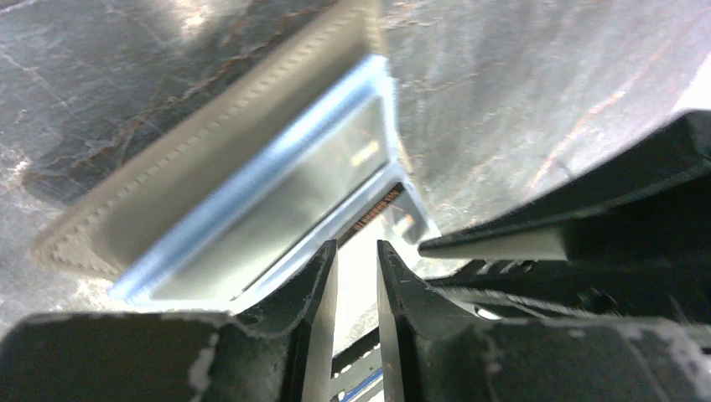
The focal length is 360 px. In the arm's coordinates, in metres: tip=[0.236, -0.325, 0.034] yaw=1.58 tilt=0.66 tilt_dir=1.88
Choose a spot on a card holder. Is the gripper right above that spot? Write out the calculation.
Card holder: pixel (110, 228)
Going straight down, the gripper lands at: (335, 226)
Offset right in the image ≈ -0.073 m
Offset up in the image ≈ 0.039 m
Image right, in the arm's axes = (cos(yaw), sin(yaw)) = (cos(1.58), sin(1.58)) = (-0.009, 1.000)
Image up, in the arm's axes = (-sin(yaw), cos(yaw)) = (-1.000, -0.009)
Move = offset right × image right + offset up × image up = -0.073 × (-0.009, 1.000) + 0.039 × (-1.000, -0.009) = (-0.038, -0.073) m
New position = tip + move = (0.236, -0.325) + (-0.038, -0.073) = (0.198, -0.398) m
Length of the move = √((-0.038)² + (-0.073)²) = 0.082 m
Lined up (within 0.02 m)? 0.082 ≥ 0.02, so no
